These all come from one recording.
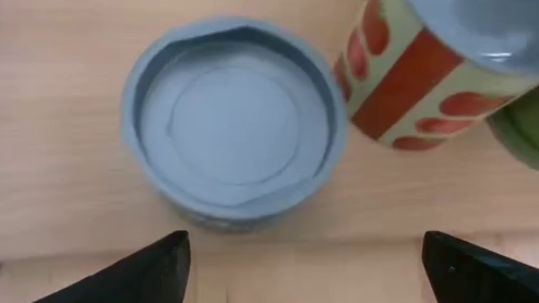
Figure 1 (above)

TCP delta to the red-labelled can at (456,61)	3.6 centimeters to the right; 5.3 centimeters up; 0.2 centimeters forward
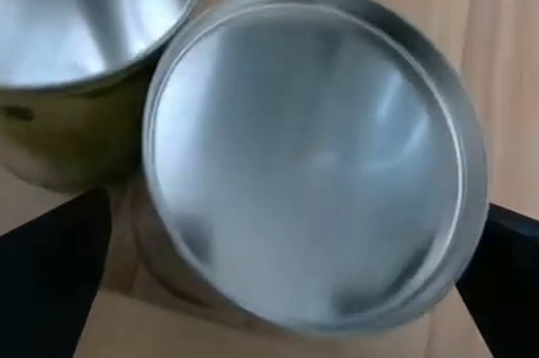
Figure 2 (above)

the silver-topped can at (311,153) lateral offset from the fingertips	0.4 centimeters to the right
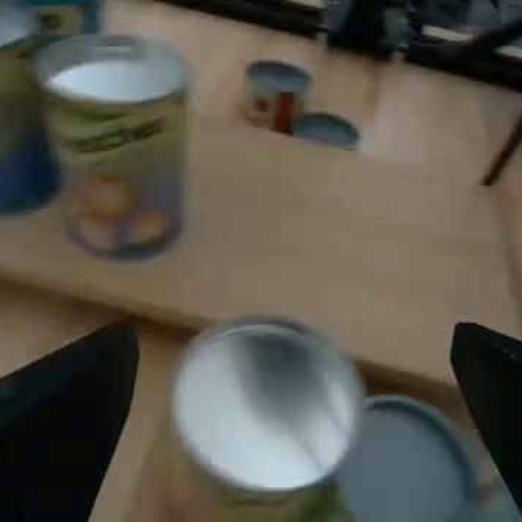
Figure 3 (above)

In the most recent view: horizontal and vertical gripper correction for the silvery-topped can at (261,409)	1.0 centimeters to the left; 5.1 centimeters down
